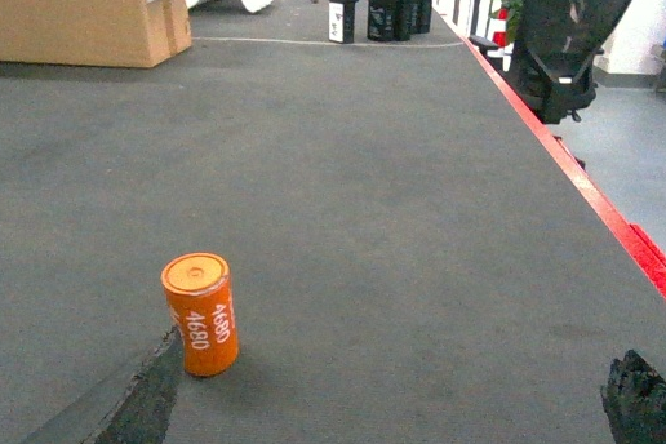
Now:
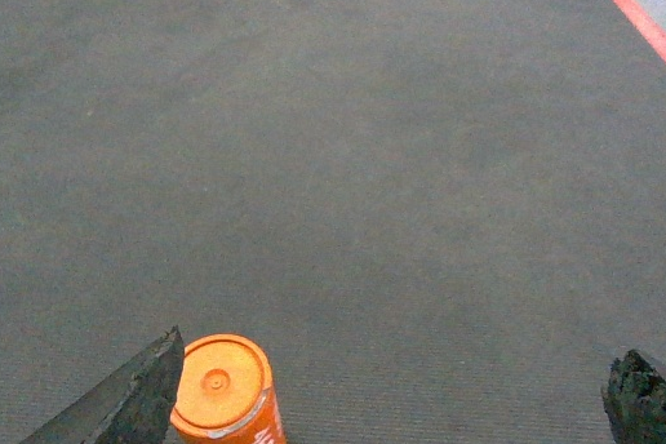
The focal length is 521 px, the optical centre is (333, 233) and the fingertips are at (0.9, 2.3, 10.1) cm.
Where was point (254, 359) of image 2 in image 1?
[219, 263]
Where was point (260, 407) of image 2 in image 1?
[220, 284]
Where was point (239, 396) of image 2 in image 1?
[208, 277]
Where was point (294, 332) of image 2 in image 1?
[251, 292]
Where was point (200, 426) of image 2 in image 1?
[183, 290]
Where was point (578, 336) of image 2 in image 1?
[447, 296]
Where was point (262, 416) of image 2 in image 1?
[221, 291]
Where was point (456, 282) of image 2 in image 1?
[366, 267]
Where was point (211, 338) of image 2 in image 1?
[192, 254]
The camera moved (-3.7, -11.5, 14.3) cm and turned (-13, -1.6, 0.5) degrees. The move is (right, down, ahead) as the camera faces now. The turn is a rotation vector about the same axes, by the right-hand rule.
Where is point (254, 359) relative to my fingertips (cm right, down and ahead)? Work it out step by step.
Same point in image 1: (219, 263)
Lens distortion: small
Corrected for the turn = (219, 263) rotated by (13, 1.6, -0.5) degrees = (233, 145)
Parallax in y = 145 − 359 = -214 px
Pixels from centre = 145 − 233 = -88 px
Depth = (focal length × move down − pixels from centre × move ahead) ÷ parallax = (521 × (-11.5) − (-88) × 14.3) ÷ (-214) = (-5991.5 − (-1258.4)) ÷ (-214) = -4733.1 ÷ (-214) = 22.1 cm
Right of the camera = (x − centre x) × depth ÷ focal length = (254 − 333) × 22.1 ÷ 521 = -3.4 cm
Down from the camera = (y − centre y) × depth ÷ focal length = (359 − 233) × 22.1 ÷ 521 = 5.3 cm
From the fingertips = (right, down, depth) − fingertips = (-3.4, 5.3, 22.1) − (0.9, 2.3, 10.1) = (-4.3, 3.0, 12.0) cm
Between the fingers? no
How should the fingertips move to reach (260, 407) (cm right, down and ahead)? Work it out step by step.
Same point in image 1: (220, 284)
Lens distortion: small
Corrected for the turn = (220, 284) rotated by (13, 1.6, -0.5) degrees = (235, 166)
Parallax in y = 166 − 407 = -241 px
Pixels from centre = 166 − 233 = -67 px
Depth = (focal length × move down − pixels from centre × move ahead) ÷ parallax = (521 × (-11.5) − (-67) × 14.3) ÷ (-241) = (-5991.5 − (-958.1)) ÷ (-241) = -5033.4 ÷ (-241) = 20.9 cm
Right of the camera = (x − centre x) × depth ÷ focal length = (260 − 333) × 20.9 ÷ 521 = -2.9 cm
Down from the camera = (y − centre y) × depth ÷ focal length = (407 − 233) × 20.9 ÷ 521 = 7.0 cm
From the fingertips = (right, down, depth) − fingertips = (-2.9, 7.0, 20.9) − (0.9, 2.3, 10.1) = (-3.8, 4.7, 10.8) cm
Between the fingers? no
